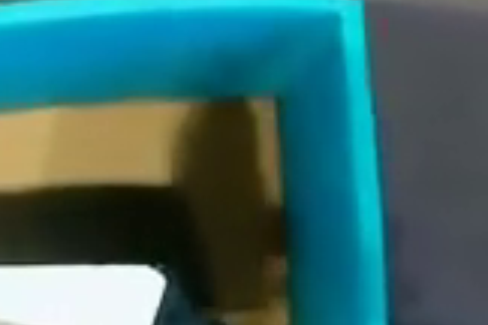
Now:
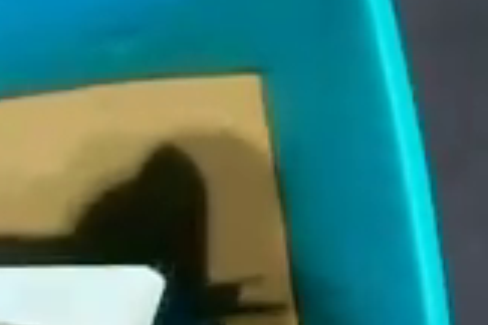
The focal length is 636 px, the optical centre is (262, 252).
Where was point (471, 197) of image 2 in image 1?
[464, 225]
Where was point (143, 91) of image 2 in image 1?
[170, 109]
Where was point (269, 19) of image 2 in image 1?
[280, 67]
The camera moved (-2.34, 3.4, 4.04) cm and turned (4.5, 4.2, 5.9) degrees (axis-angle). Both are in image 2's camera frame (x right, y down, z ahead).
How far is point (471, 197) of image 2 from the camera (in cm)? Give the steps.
Match in image 1: (464, 225)
Lens distortion: too large to triangulate
Depth ≈ 35.1 cm
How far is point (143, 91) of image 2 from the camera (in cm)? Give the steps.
Match in image 1: (170, 109)
Lens distortion: too large to triangulate
Depth ≈ 30.0 cm
